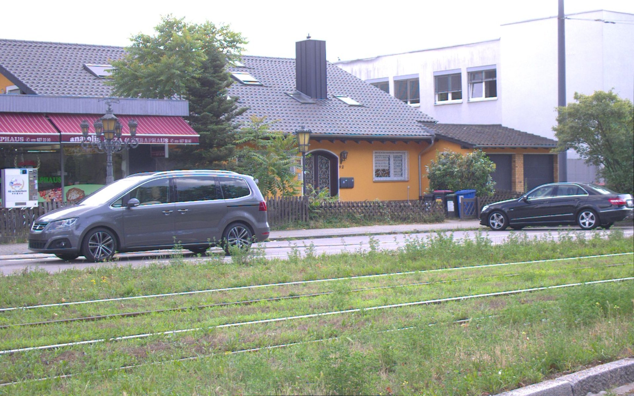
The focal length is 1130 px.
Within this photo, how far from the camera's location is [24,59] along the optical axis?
44.4 metres

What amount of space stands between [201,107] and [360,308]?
25.8m

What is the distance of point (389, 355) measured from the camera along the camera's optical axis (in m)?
8.23

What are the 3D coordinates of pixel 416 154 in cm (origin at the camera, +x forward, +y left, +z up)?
(4945, -444, 170)

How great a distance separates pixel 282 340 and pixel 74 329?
2.34 m

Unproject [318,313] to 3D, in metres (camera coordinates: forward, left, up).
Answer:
(12.43, -0.04, -1.30)

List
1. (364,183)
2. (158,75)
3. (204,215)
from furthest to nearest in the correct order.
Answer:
(364,183)
(158,75)
(204,215)

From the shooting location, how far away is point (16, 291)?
14.3 metres

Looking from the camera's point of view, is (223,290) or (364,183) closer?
(223,290)

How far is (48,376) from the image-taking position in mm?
8456

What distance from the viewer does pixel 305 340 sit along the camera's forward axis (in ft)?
33.6

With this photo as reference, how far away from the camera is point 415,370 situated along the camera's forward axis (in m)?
7.68

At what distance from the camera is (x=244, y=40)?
129ft

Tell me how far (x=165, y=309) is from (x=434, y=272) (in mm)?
5437

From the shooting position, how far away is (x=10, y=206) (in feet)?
98.7

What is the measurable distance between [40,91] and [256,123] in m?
9.86

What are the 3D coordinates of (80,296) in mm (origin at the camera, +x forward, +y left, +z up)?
(14381, 2979, -1294)

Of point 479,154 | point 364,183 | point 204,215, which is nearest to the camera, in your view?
point 204,215

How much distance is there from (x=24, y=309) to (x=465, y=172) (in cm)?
3067

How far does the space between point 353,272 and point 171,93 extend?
21.9m

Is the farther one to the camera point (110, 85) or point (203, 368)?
point (110, 85)

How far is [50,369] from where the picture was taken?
887 cm

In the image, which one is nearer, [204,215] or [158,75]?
[204,215]
